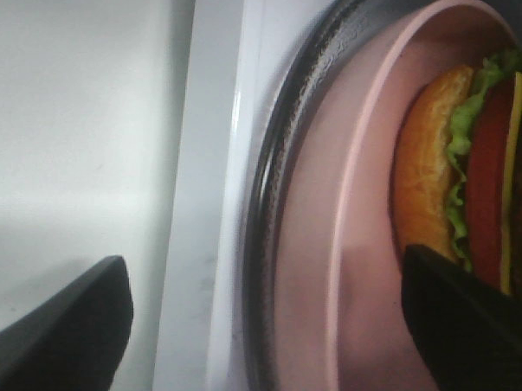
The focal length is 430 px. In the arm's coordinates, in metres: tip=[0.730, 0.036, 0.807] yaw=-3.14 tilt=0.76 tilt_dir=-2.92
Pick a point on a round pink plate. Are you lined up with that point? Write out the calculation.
Round pink plate: at (330, 235)
Spot straight below the gripper: (262, 280)
Gap right in the image: about 0.002 m
Gap up in the image: about 0.019 m
Image right, in the arm's axes = (cos(yaw), sin(yaw)) = (cos(-3.14), sin(-3.14)) = (-1.000, -0.002)
Image up, in the arm's axes = (-sin(yaw), cos(yaw)) = (0.002, -1.000)
Move = gap right * image right + gap up * image up = 0.002 * (-1.000, -0.002) + 0.019 * (0.002, -1.000) = (-0.002, -0.019) m
Target = tip + move = (0.730, 0.036) + (-0.002, -0.019) = (0.728, 0.017) m
Length of the move = sqrt((-0.002)^2 + (-0.019)^2) = 0.019 m
Lined up (within 0.02 m)? 0.019 < 0.02, so yes
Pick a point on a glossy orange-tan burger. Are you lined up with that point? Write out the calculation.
Glossy orange-tan burger: at (467, 165)
Spot straight below the gripper: (262, 280)
Gap right in the image: about 0.082 m
Gap up in the image: about 0.025 m
Image right, in the arm's axes = (cos(yaw), sin(yaw)) = (cos(-3.14), sin(-3.14)) = (-1.000, -0.002)
Image up, in the arm's axes = (-sin(yaw), cos(yaw)) = (0.002, -1.000)
Move = gap right * image right + gap up * image up = 0.082 * (-1.000, -0.002) + 0.025 * (0.002, -1.000) = (-0.082, -0.025) m
Target = tip + move = (0.730, 0.036) + (-0.082, -0.025) = (0.648, 0.011) m
Length of the move = sqrt((-0.082)^2 + (-0.025)^2) = 0.086 m
Lined up (within 0.02 m)? 0.086 >= 0.02, so no
